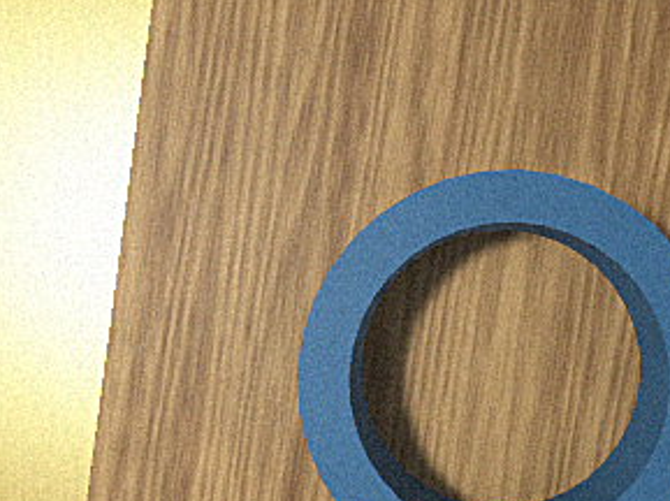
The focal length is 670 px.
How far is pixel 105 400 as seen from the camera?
192mm

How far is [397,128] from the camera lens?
0.182 m

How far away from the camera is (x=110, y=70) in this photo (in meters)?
0.196

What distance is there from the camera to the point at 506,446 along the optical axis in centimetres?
17.3

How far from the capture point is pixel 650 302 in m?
0.146

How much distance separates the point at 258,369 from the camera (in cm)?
18.5

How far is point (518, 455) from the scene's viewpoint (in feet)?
0.565
